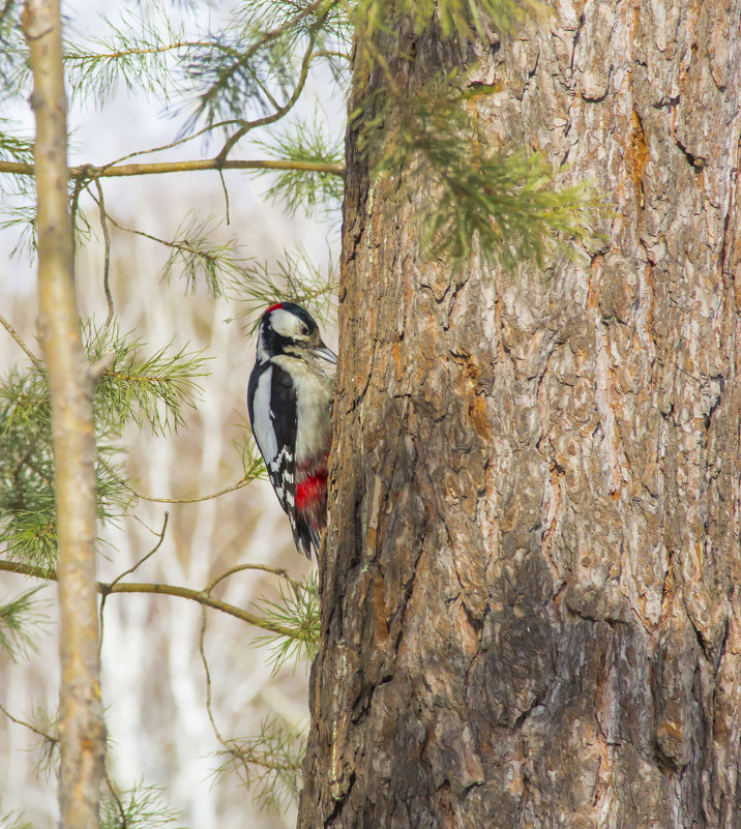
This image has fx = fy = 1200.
The thin tree branch seen at (106,256) width?
=> About 0.005 meters
Estimate the physical length of the thin tree branch seen at (106,256) from the picture.
=> About 0.121 meters
